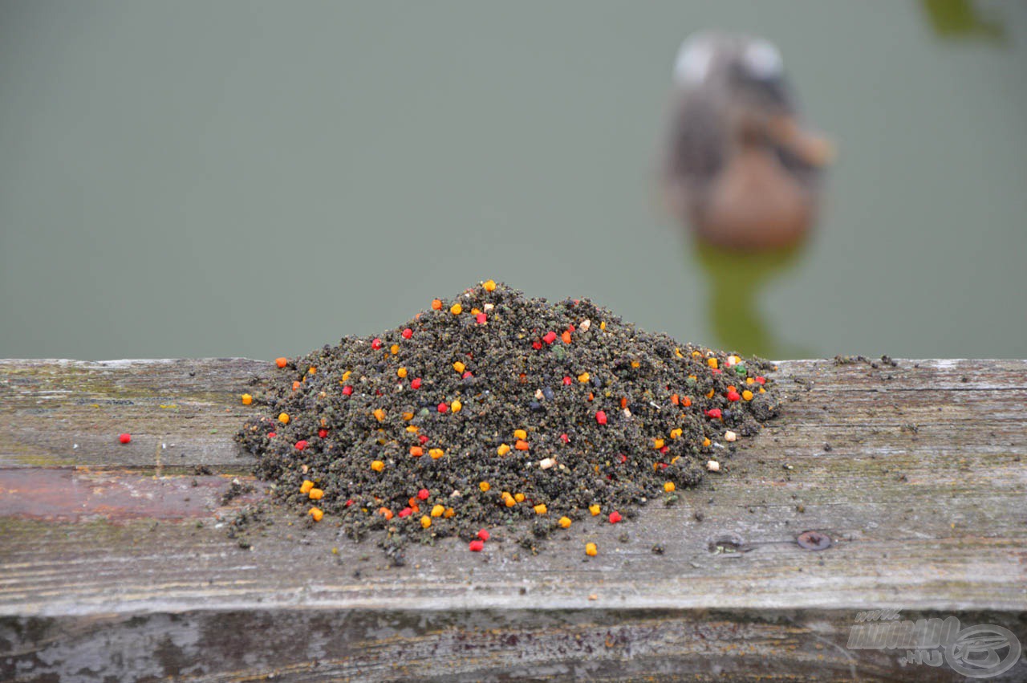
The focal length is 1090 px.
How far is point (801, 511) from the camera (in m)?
0.812
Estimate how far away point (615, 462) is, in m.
0.841
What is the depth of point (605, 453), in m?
0.842
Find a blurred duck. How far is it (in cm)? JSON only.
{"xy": [740, 146], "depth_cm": 111.9}
